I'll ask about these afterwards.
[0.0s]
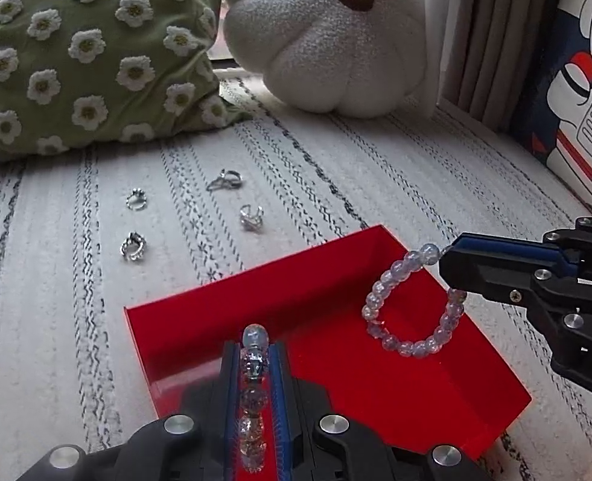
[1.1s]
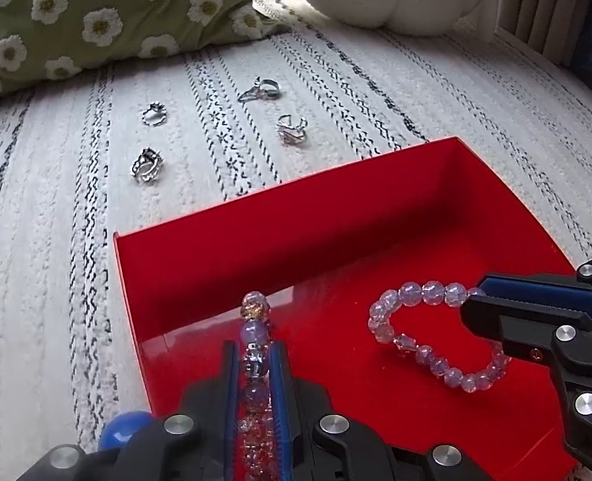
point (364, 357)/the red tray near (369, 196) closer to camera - point (364, 357)
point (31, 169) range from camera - 25.6 cm
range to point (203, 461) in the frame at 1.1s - 6.7 cm
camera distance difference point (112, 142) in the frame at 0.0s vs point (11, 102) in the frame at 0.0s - 10.3 cm
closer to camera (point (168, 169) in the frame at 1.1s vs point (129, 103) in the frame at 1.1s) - point (168, 169) in the frame at 1.1s
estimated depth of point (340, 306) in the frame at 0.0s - 28.9 cm
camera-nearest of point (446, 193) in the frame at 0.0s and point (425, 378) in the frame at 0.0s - point (425, 378) in the frame at 0.0s
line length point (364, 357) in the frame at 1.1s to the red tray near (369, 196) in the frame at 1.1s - 8.7 cm
